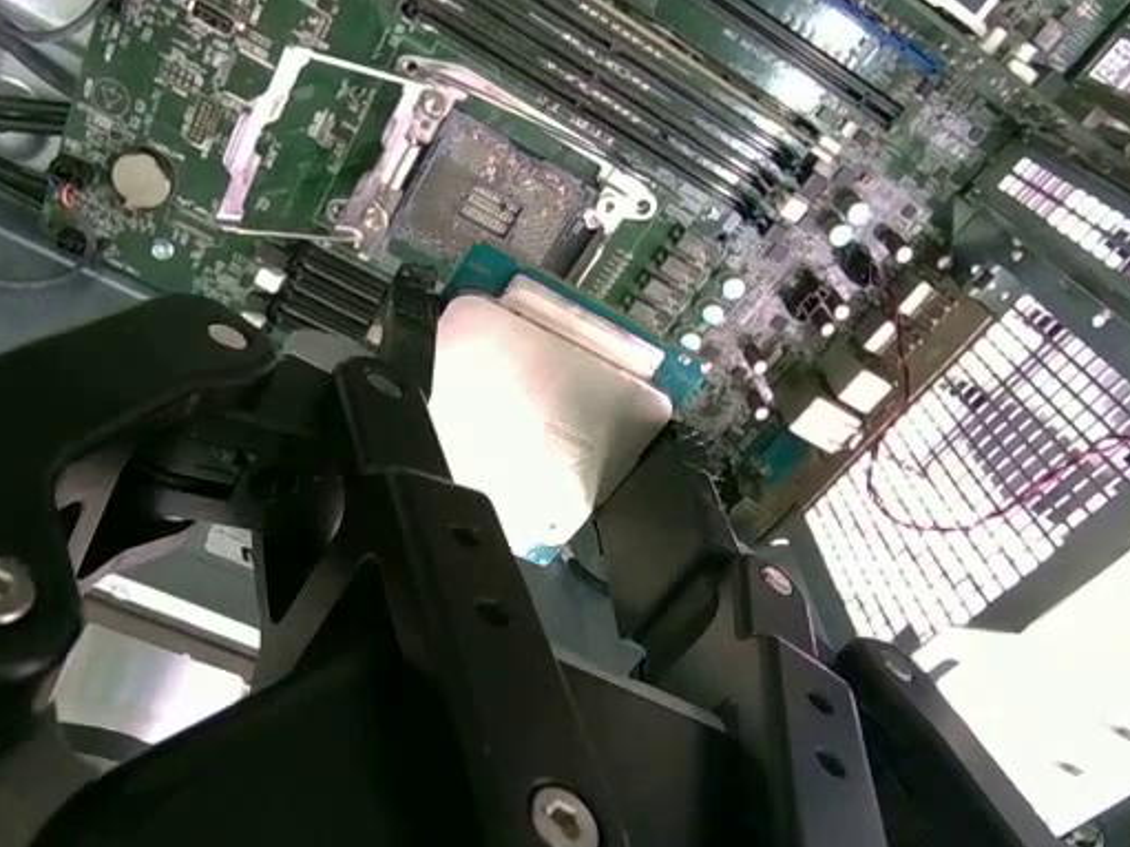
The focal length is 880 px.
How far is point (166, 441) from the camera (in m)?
0.098
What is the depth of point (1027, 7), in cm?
27.3
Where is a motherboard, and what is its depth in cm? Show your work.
Location: (722, 127)
Edges: (51, 195), (958, 195)
Span in the image = 958 - 51 = 907 px
Actual span ~ 31.6 cm
Distance = focal length * actual span / span in the image = 880 * 31.6 / 907 = 30.7 cm
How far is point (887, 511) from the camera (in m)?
0.309
